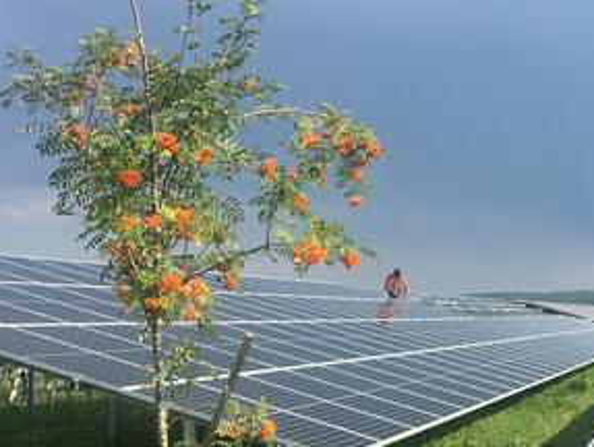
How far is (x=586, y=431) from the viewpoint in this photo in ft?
61.4

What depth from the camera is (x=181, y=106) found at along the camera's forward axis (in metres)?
5.88

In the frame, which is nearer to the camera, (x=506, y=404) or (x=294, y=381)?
(x=294, y=381)

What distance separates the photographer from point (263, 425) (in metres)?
5.83

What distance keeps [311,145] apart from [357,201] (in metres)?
0.50

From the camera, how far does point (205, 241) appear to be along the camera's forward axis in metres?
5.83

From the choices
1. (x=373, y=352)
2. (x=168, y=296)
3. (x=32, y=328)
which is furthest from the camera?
(x=373, y=352)

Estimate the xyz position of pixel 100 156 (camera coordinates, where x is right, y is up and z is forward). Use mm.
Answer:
(-1189, 406, 5728)

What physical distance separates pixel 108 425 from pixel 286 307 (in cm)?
559

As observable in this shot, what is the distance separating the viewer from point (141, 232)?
555 centimetres

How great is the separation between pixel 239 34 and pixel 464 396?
1137 cm

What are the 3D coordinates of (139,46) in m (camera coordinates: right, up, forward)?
(-0.99, 1.13, 6.00)

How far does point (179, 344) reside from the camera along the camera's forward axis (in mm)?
6126

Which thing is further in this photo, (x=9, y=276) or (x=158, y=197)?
(x=9, y=276)

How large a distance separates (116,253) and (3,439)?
1570 centimetres

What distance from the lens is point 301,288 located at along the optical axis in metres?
32.7

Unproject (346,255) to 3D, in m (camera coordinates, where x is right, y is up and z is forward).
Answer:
(0.32, -0.21, 5.81)

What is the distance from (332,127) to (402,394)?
969 cm

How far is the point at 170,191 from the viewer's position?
5.93 meters

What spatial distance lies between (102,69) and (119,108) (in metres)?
0.28

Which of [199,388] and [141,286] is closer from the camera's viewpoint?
[141,286]

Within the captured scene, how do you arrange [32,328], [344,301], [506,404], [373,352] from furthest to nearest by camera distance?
[344,301] → [506,404] → [373,352] → [32,328]

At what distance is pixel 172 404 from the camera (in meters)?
9.81
